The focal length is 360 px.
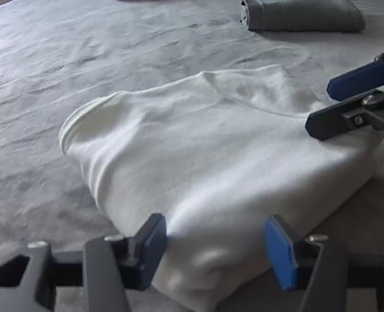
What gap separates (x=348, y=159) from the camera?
200 mm

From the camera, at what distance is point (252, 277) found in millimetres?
182

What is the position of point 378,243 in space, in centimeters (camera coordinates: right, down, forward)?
(11.4, 5.5, 19.3)

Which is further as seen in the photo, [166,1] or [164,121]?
[166,1]

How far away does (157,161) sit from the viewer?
8.48 inches

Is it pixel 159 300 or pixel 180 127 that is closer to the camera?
pixel 159 300

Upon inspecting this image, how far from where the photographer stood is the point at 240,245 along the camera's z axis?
16.5 centimetres

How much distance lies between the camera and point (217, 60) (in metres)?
0.453

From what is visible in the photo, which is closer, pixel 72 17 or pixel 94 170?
pixel 94 170

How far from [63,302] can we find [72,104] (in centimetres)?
26.1

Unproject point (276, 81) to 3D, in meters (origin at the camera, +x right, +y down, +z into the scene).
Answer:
(0.069, -0.061, 0.282)

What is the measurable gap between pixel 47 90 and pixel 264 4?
35.1cm

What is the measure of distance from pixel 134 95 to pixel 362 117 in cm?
17.6

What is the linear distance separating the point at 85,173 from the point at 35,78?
310 millimetres

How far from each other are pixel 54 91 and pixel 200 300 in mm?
353

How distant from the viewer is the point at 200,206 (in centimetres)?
17.9

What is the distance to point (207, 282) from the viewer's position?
15.9 cm

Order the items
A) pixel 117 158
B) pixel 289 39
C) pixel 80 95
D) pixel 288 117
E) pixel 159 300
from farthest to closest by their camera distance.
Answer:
pixel 289 39, pixel 80 95, pixel 288 117, pixel 117 158, pixel 159 300

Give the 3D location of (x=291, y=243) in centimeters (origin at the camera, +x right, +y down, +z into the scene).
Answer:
(3.1, 2.8, 10.6)

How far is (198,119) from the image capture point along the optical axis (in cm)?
25.3

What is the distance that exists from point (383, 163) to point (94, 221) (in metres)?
0.222

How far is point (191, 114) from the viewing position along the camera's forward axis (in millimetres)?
260

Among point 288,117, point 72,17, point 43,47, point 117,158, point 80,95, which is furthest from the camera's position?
point 72,17
